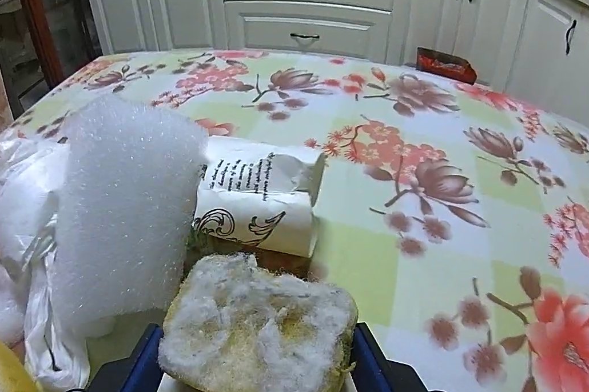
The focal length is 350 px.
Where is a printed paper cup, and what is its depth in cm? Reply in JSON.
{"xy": [261, 204], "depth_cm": 14.6}
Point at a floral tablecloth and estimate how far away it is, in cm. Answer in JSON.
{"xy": [512, 222], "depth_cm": 18.7}
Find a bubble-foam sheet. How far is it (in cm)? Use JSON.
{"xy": [123, 210], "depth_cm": 12.7}
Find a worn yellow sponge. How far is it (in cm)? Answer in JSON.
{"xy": [261, 342], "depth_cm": 11.0}
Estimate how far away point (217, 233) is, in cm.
14.8
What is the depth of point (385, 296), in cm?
16.2
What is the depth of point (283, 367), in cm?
10.3
